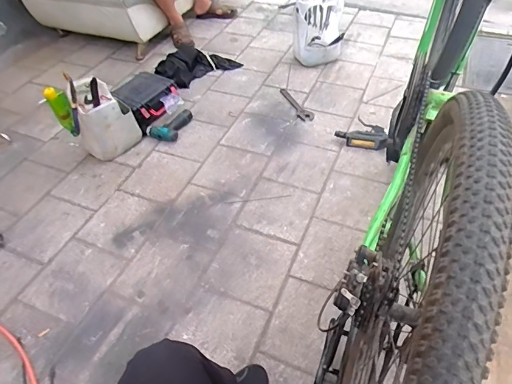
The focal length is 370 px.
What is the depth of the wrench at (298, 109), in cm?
174.6
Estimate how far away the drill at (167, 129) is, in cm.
164.5
